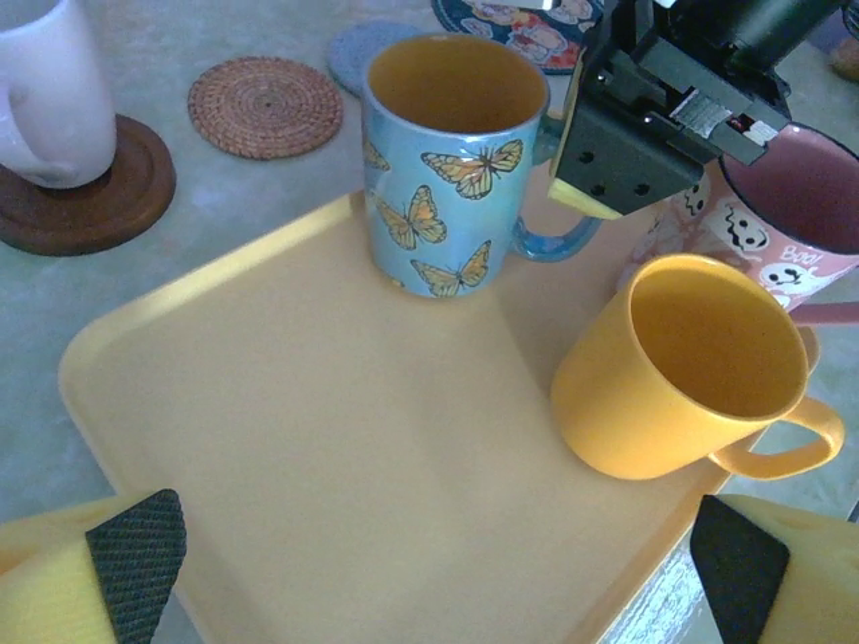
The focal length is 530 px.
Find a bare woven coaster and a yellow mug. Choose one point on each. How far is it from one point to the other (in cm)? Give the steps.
Bare woven coaster: at (261, 108), depth ≈ 37.5 cm
Yellow mug: at (693, 361), depth ≈ 27.7 cm
Difference across the image ≈ 31.3 cm
Depth difference = 37.5 - 27.7 = 9.8 cm
Total distance = sqrt(difference across the image^2 + depth difference^2) = sqrt(31.3^2 + 9.8^2) = 32.8 cm
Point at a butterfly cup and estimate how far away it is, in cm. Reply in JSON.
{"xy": [475, 161], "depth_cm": 22.8}
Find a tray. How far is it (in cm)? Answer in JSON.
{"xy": [377, 479], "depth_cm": 26.1}
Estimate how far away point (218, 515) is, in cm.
24.1
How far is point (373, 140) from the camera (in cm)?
24.6
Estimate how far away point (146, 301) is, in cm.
27.7
